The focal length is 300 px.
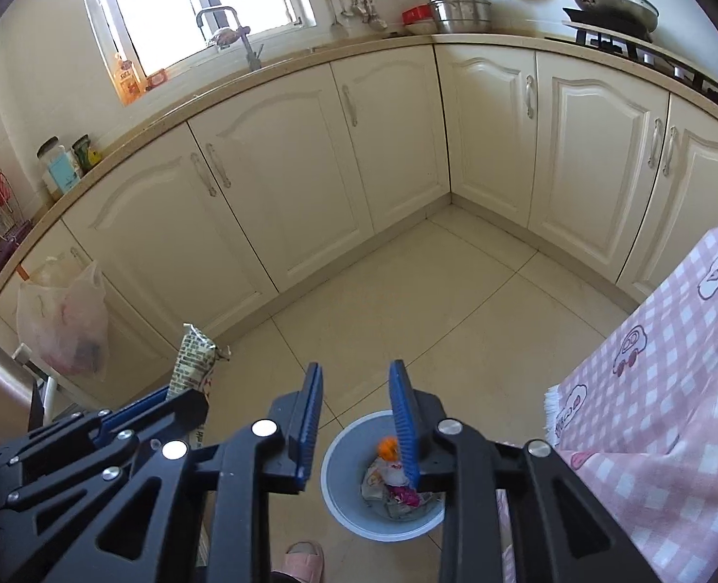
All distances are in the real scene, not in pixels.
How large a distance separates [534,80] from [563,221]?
472 mm

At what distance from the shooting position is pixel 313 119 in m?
0.744

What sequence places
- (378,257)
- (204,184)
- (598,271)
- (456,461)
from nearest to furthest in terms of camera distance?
(456,461) < (204,184) < (598,271) < (378,257)

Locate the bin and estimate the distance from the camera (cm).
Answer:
[346,476], 52.3 cm

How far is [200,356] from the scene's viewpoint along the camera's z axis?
5.08 inches

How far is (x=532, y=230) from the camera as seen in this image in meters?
0.972

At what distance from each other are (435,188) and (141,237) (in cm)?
110.0

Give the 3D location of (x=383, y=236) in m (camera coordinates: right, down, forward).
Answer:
(0.099, -0.220, 1.180)

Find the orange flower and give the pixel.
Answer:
(387, 448)

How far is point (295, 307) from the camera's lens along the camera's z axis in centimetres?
108.2

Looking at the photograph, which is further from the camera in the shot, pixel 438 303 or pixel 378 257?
pixel 378 257

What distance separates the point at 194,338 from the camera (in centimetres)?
13.5

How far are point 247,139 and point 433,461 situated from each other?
815mm

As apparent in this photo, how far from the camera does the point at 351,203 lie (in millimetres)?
996

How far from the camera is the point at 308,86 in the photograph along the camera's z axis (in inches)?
26.42

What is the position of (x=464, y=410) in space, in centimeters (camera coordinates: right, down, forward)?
(27.9, 31.2, 70.9)

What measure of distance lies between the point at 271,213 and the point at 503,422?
0.876 m

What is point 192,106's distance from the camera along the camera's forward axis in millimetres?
534

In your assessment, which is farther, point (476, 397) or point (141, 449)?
point (476, 397)
